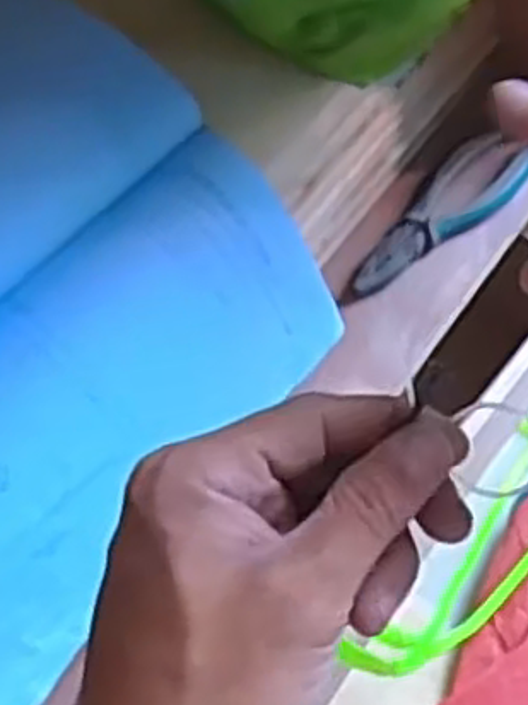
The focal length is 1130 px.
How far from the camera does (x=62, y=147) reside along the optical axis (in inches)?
26.39

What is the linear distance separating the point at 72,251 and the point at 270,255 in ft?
0.421

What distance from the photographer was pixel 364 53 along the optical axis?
28.48 inches

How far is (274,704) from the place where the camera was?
0.272 m

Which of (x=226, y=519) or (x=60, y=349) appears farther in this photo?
(x=60, y=349)

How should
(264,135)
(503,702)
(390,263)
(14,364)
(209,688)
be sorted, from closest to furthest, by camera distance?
(209,688) < (14,364) < (264,135) < (390,263) < (503,702)

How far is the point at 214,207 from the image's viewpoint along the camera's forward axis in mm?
704

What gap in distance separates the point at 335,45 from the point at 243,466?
1.561 feet

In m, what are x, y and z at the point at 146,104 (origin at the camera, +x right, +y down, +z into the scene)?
(-0.070, -0.147, 0.675)

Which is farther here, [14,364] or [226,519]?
[14,364]

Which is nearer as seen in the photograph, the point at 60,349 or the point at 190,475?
the point at 190,475

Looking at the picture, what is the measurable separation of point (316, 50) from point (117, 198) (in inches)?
6.36

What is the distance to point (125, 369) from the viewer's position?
692 mm

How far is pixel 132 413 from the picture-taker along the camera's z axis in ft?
2.276

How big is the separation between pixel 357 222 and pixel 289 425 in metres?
0.554

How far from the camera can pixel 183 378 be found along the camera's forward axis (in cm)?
70.7

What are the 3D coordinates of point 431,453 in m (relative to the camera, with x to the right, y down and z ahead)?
(0.044, 0.027, 0.301)

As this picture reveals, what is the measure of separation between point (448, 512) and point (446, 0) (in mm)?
483

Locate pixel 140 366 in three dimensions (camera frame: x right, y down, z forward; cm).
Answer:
(-7.3, 0.8, 69.4)

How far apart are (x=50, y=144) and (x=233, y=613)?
45.3 cm

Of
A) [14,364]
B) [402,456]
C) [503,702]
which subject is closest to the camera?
[402,456]

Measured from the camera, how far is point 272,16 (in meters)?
0.704

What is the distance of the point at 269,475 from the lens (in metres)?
0.297
